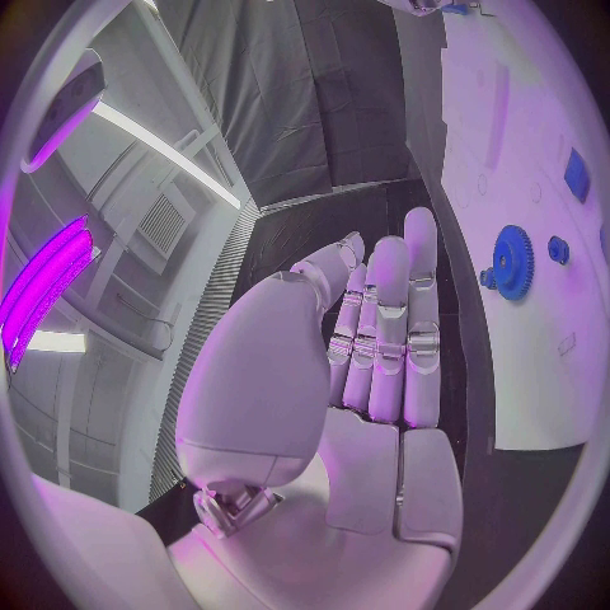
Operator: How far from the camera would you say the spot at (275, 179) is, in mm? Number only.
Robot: 1209
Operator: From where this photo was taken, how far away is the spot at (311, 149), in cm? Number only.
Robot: 100.1
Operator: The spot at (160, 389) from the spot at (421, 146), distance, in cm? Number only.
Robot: 222.8
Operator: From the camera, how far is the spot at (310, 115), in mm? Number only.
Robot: 824
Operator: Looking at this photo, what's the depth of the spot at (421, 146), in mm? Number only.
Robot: 348
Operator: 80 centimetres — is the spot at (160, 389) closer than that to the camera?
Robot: No.
